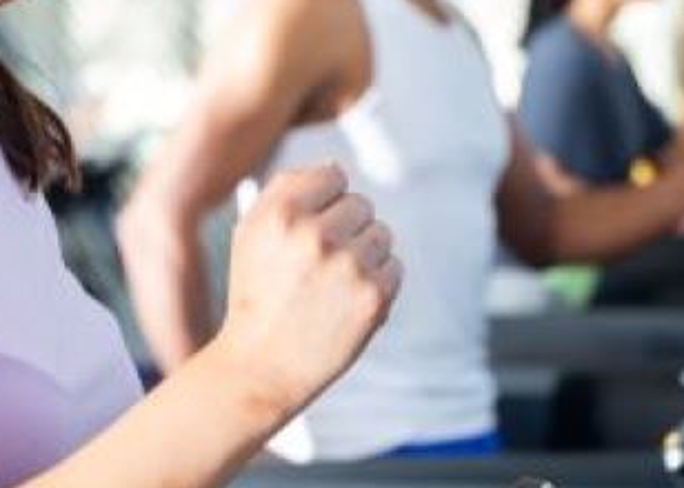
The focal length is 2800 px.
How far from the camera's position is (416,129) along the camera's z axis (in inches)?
116

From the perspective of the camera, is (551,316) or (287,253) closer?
(287,253)

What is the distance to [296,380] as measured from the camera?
1.11 m

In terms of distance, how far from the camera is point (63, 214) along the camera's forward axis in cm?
794

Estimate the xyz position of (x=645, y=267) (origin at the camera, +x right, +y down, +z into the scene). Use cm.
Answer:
(63, 5, 581)

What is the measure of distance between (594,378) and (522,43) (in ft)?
4.74

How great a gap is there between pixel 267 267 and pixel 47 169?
0.45 meters

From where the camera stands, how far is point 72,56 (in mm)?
12524

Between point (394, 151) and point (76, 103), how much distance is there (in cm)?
933

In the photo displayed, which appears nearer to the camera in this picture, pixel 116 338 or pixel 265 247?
pixel 265 247

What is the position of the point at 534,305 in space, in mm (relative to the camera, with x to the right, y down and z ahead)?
(360, 114, 5263)

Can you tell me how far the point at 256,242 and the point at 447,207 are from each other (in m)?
1.87

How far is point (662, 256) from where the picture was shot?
5837mm

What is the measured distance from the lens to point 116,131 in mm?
12237

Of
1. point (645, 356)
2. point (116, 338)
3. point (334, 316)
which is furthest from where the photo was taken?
point (645, 356)

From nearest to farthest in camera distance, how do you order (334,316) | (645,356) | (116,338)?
(334,316) → (116,338) → (645,356)

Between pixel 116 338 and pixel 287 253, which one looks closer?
pixel 287 253

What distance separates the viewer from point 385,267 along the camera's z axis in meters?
1.12

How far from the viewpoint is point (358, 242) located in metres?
1.12

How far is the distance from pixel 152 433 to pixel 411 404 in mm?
1867

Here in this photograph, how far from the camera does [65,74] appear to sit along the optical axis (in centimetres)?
1257

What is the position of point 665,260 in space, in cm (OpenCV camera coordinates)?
(67, 3, 583)

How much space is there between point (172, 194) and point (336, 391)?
0.30m
